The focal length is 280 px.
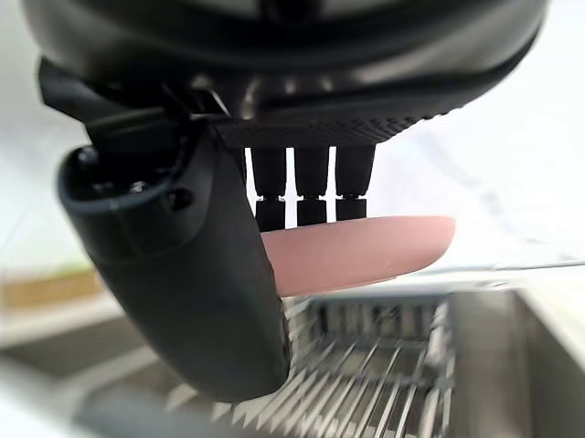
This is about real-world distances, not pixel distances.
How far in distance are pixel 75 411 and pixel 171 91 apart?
0.218m

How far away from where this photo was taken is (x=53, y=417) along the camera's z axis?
16.7 cm

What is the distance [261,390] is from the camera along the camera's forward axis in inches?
3.27

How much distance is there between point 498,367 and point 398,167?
344mm

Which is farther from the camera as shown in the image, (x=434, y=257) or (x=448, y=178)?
(x=448, y=178)

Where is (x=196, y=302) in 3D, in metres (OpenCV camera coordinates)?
(-0.022, 0.017, 0.061)

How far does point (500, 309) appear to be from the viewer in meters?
0.306

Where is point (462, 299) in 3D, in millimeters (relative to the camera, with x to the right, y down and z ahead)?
(199, 91, 330)

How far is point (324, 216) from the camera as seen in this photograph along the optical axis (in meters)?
0.144

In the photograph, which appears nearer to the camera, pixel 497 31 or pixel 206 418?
pixel 497 31

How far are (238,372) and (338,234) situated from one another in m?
0.060

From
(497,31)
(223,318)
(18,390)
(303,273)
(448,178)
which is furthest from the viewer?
(448,178)

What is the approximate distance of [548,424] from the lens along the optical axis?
0.195m

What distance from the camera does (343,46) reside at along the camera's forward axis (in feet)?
0.140

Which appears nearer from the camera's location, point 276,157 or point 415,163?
point 276,157

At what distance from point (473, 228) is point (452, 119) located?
19.1cm

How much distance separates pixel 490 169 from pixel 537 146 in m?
0.067

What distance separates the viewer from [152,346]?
6.7cm

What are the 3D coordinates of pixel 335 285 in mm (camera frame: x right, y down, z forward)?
(17, 26, 117)

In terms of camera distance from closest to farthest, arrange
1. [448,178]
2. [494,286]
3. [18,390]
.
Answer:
1. [18,390]
2. [494,286]
3. [448,178]

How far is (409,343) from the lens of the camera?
0.344 meters

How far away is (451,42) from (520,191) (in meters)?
0.503

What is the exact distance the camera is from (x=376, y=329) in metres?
0.371
